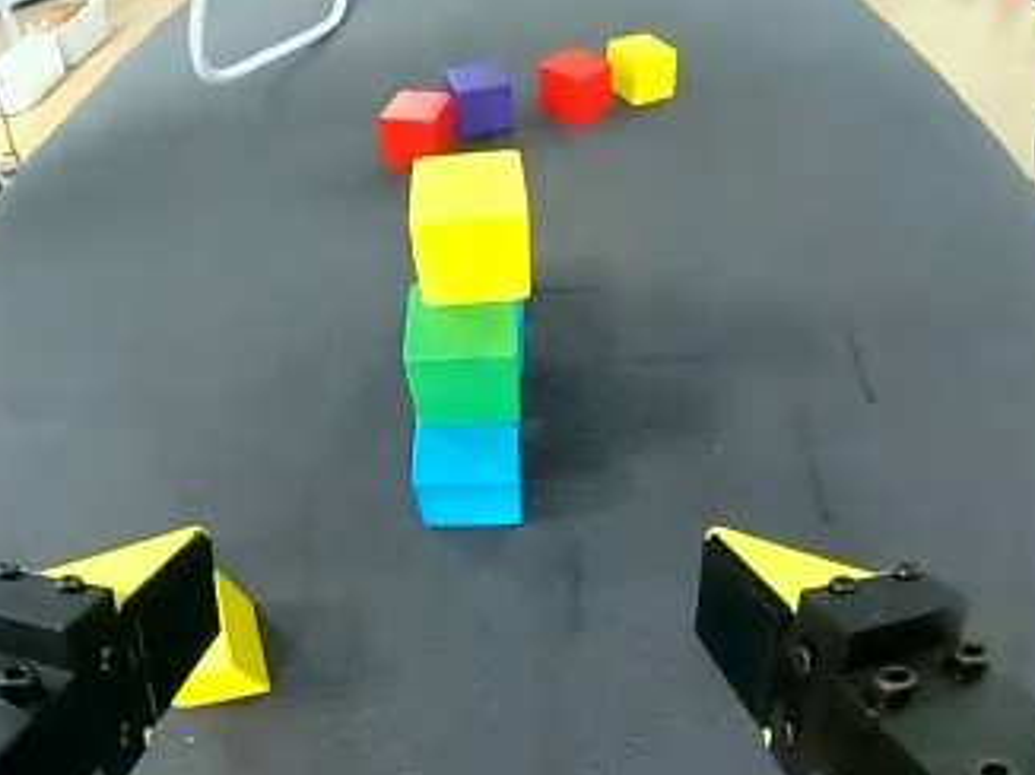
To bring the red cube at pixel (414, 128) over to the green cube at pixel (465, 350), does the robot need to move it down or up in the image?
Down
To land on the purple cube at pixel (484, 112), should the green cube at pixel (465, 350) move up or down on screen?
Up
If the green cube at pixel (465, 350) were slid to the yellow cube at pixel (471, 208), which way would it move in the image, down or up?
Up
